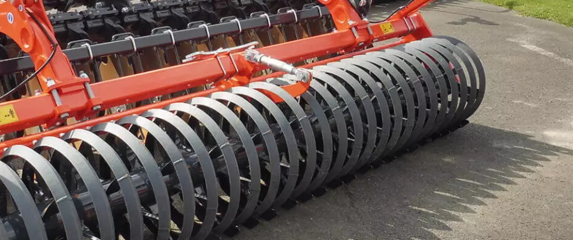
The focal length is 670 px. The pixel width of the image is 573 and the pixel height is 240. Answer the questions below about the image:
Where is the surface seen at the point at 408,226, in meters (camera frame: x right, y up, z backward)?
(0.64, -0.57, -3.67)

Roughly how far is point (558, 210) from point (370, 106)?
1.25 meters

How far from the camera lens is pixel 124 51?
4004 mm

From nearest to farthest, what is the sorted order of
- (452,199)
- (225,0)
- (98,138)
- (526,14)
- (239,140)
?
(98,138) < (239,140) < (452,199) < (225,0) < (526,14)

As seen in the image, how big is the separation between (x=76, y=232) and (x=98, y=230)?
337 millimetres

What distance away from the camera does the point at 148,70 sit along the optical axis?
4.74 meters

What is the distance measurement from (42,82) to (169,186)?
84cm

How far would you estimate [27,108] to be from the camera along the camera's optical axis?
2976 millimetres

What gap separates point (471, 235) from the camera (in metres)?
3.64

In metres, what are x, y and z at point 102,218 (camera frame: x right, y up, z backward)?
(-0.71, -0.38, -2.54)

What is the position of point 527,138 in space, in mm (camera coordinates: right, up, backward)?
(1757, -136, -5130)

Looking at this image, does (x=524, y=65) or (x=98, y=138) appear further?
(x=524, y=65)

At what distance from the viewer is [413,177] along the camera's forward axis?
4.26 meters

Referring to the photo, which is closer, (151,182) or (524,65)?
(151,182)

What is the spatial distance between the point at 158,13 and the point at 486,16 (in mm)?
6195

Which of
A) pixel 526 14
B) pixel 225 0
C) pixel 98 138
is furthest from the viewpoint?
pixel 526 14

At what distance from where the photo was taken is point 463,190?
4.16m

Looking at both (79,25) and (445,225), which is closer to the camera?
(445,225)

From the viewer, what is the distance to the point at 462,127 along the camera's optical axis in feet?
17.1

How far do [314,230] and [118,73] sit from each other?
178cm

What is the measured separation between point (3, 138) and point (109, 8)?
1486 mm

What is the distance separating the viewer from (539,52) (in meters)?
7.86

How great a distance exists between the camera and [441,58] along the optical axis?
177 inches
